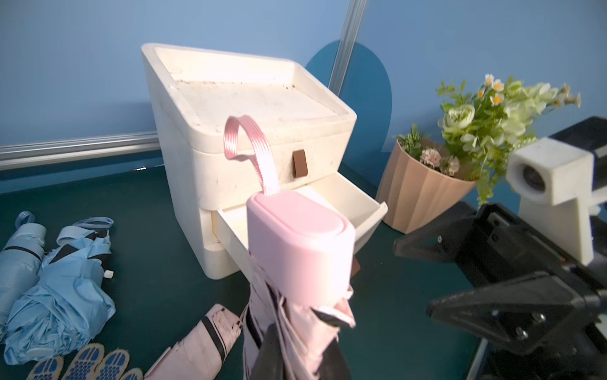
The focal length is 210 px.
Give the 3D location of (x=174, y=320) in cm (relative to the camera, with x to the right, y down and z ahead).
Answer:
(-18.1, 15.4, 30.7)

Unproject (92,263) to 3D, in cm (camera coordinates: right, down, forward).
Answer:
(-28.5, 7.3, 29.2)

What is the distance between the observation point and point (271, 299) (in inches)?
3.08

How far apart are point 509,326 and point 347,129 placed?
27.9 centimetres

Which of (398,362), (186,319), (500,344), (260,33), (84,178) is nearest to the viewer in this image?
(500,344)

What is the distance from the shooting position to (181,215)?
0.371 metres

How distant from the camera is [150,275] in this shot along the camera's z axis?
13.49 inches

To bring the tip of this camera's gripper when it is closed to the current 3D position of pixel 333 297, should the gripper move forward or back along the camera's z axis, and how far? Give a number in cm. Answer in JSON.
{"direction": "back", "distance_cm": 2.4}

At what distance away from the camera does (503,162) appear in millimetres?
393

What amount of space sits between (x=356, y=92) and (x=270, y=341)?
2.601ft

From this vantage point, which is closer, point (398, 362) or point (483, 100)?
point (398, 362)

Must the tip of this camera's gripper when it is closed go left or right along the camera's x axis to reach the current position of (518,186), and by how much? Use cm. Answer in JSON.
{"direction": "right", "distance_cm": 17.9}

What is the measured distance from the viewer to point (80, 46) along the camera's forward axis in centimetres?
36.6

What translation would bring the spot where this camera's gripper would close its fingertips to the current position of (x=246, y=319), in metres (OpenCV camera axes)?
(-0.026, 0.000, 0.007)

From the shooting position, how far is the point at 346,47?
2.233ft

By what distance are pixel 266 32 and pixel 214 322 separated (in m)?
0.607

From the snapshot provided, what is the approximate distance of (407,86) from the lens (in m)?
0.608

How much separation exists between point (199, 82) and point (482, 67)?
60.2 centimetres

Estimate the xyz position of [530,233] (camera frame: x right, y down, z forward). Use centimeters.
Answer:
(19.3, 2.0, 17.7)

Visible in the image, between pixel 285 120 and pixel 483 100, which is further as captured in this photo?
pixel 483 100

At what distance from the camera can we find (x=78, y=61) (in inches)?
14.77

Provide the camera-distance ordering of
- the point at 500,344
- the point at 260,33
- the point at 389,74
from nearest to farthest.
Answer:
the point at 500,344 → the point at 260,33 → the point at 389,74

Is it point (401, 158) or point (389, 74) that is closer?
point (401, 158)

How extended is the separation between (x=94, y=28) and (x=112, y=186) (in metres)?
0.264

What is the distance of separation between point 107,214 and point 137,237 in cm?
8.3

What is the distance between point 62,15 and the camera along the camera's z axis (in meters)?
0.337

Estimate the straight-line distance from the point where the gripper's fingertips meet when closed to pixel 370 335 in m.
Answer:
0.325
